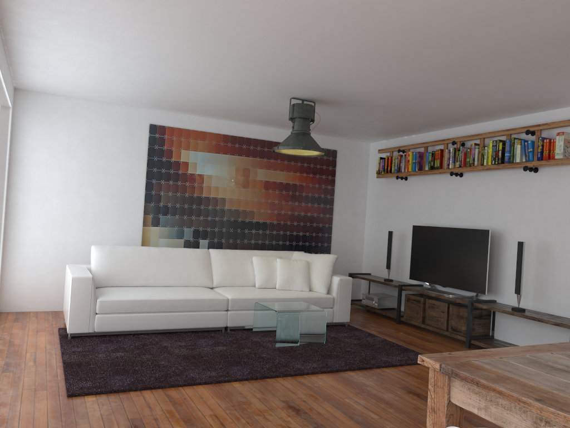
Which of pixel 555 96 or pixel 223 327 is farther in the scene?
pixel 223 327

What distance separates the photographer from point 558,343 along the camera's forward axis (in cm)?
238

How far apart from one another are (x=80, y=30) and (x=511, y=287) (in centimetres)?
473

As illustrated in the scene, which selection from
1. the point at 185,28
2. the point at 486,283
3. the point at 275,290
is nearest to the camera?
the point at 185,28

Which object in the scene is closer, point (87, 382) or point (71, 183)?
point (87, 382)

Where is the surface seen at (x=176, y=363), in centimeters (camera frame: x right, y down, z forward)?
(-88, 121, 401)

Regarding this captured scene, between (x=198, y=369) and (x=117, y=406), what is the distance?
0.87 meters

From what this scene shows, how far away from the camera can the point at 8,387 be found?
331 centimetres

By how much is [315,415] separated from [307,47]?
100 inches

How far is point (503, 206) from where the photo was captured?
540cm

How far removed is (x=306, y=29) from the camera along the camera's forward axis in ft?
10.7

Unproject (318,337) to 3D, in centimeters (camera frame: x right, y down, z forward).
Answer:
(34, 123, 491)

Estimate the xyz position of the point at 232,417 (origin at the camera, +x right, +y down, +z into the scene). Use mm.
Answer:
(-326, 1258, 3060)

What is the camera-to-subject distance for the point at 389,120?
19.4ft

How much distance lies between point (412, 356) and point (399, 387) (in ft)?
2.99

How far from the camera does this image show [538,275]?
497cm

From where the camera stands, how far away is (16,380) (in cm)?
344

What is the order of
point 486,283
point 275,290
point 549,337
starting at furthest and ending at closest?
point 275,290
point 486,283
point 549,337

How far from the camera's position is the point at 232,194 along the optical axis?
6688 mm

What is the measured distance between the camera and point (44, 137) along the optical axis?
18.6 feet

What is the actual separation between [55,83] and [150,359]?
3.09 meters

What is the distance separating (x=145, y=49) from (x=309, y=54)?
1.29 metres

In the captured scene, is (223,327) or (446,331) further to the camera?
(446,331)
